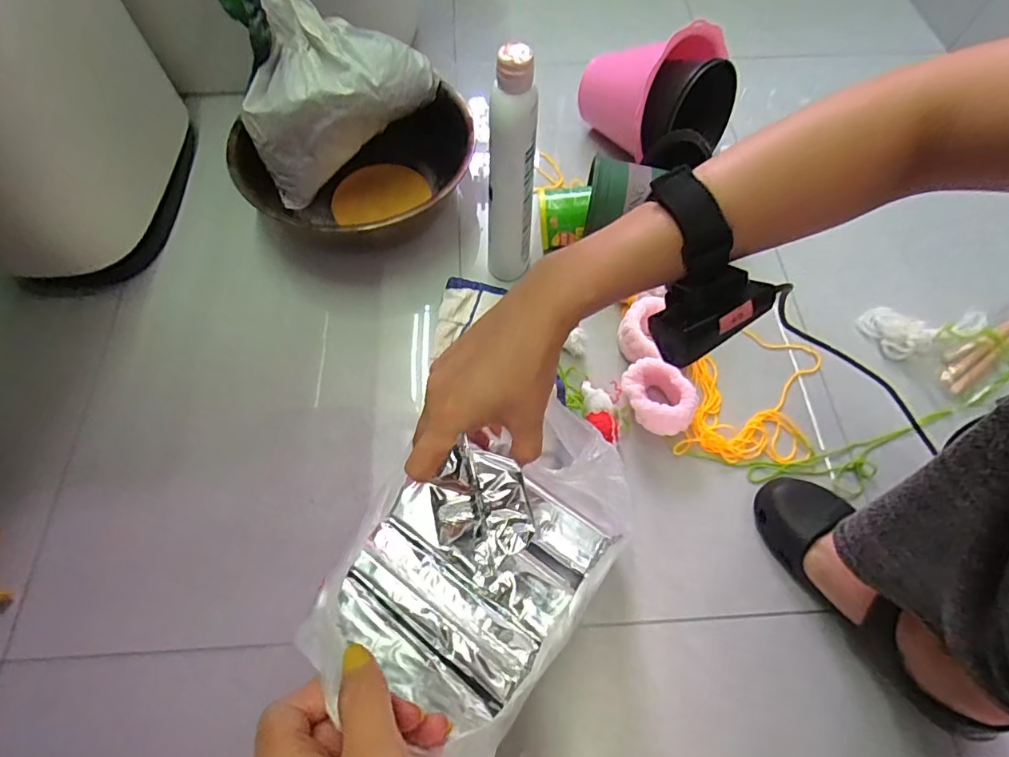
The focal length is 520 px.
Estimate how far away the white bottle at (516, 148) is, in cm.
52.0
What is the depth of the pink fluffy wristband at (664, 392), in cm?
53.5
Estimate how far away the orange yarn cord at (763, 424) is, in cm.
56.1
